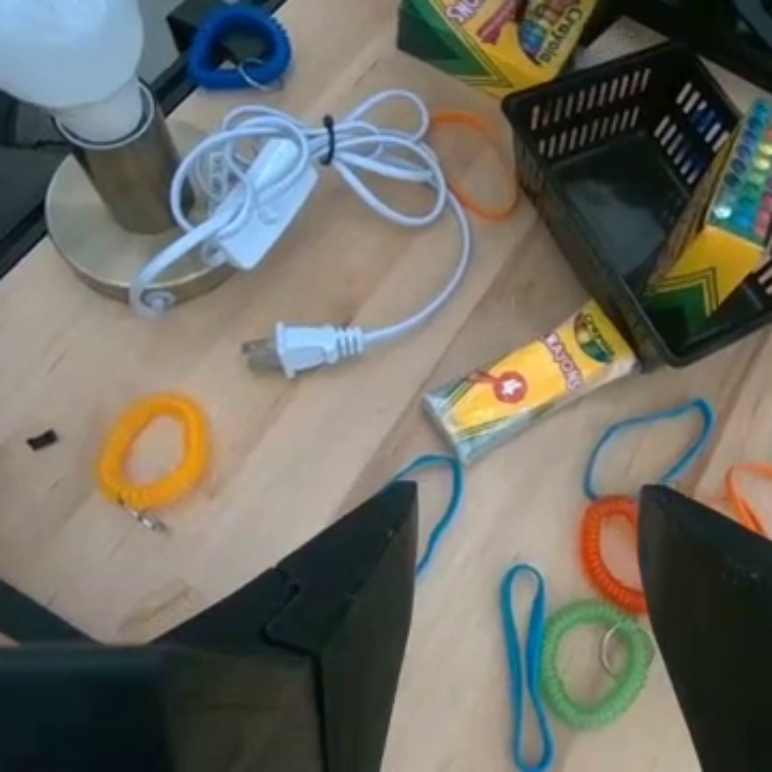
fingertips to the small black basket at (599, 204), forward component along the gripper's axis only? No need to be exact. Roughly 30 centimeters.
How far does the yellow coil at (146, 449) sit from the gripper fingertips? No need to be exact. Roughly 25 centimeters.
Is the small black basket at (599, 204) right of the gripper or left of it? Right.
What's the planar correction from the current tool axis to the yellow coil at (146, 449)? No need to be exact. Left 16 centimeters, down 8 centimeters.
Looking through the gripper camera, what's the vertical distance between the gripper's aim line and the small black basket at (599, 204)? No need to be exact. Up 2 centimeters.
